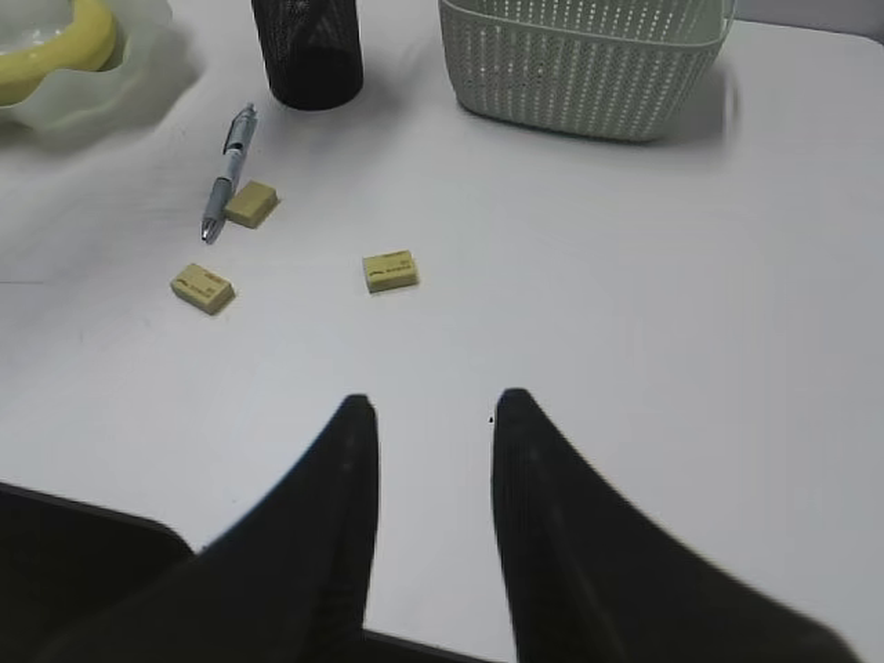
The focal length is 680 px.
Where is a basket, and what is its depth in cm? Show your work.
Position in the image: (587, 68)
Endpoints: (448, 70), (706, 70)
Size in pixels = 706 - 448 = 258 px
Real size: about 18.0 cm
Depth = focal length * real size / size in pixels = 680 * 18.0 / 258 = 47.4 cm
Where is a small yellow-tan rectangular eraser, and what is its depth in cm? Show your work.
Position in the image: (198, 286)
Endpoints: (178, 275), (227, 302)
Size in pixels = sqrt((227 - 178)^2 + (302 - 275)^2) = 56 px
Real size: about 3.4 cm
Depth = focal length * real size / size in pixels = 680 * 3.4 / 56 = 41.3 cm
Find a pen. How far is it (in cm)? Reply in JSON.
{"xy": [238, 141], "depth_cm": 49.8}
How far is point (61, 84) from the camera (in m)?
0.48
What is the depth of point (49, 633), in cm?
30.5
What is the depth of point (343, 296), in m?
0.42
